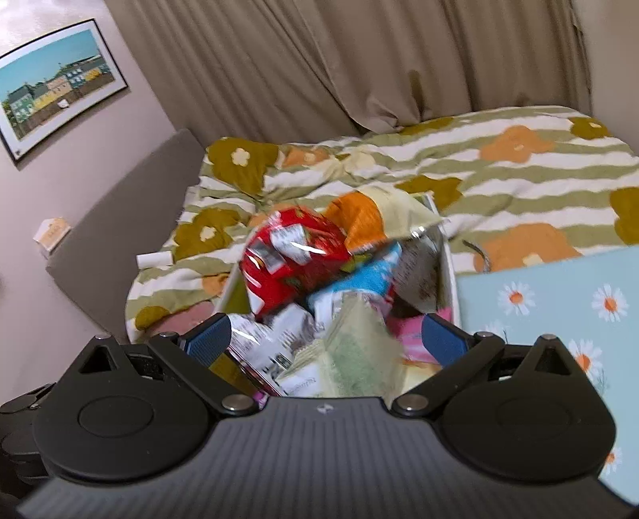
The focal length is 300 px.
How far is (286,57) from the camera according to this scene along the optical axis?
117.3 centimetres

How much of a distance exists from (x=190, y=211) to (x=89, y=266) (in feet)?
1.637

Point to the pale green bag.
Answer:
[352,351]

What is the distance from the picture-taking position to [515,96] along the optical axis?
1.050m

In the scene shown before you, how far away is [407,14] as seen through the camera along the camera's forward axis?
2.994 feet

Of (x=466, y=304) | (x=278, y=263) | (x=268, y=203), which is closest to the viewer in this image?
(x=278, y=263)

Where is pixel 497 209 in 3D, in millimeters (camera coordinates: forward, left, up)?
(675, -454, 97)

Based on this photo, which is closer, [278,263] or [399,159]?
[278,263]

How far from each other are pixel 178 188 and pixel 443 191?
119.3 centimetres

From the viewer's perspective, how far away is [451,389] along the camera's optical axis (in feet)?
0.198

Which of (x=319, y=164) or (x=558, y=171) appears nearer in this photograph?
(x=558, y=171)

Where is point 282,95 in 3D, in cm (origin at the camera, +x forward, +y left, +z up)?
(133.3, 20.2, 75.5)

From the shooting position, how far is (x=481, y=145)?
2.937 ft

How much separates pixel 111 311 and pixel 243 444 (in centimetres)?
122.1

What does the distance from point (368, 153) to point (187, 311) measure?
845 mm

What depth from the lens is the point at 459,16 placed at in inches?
35.43

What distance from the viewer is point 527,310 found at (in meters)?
0.303

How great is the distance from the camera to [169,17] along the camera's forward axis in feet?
3.335
